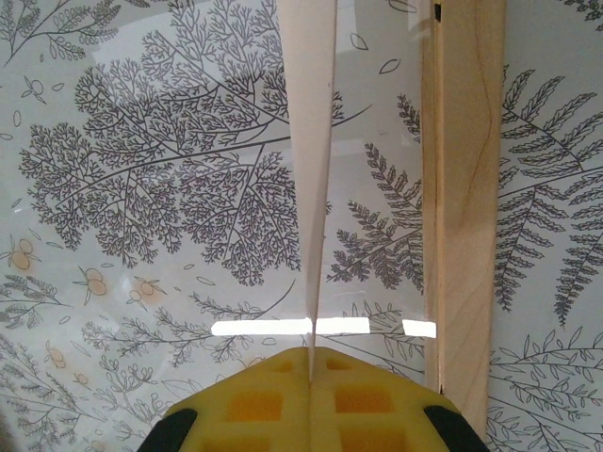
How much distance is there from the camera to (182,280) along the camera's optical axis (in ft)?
0.54

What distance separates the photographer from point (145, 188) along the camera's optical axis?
6.05 inches

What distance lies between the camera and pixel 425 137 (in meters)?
0.12

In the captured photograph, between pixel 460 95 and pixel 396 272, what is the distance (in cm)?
6.4

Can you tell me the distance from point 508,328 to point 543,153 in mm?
63

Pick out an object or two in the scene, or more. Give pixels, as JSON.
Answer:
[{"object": "thin white mat sheet", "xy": [311, 141]}]

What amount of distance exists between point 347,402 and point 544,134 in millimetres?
96

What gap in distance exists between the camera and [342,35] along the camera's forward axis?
11.4 cm

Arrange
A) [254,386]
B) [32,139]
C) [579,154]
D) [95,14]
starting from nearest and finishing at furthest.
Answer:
[254,386] → [579,154] → [95,14] → [32,139]

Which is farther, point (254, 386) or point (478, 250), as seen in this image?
point (478, 250)

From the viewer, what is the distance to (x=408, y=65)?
0.11 m

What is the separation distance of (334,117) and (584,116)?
73mm

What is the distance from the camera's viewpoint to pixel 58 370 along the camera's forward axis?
0.21 metres

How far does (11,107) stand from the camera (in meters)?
0.16

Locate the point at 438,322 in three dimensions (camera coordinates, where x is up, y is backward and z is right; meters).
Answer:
(-0.035, -0.133, 0.049)

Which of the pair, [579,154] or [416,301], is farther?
[416,301]

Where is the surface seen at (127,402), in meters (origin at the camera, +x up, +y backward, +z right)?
(-0.101, -0.207, -0.101)

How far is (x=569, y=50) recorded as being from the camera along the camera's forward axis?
0.328 feet
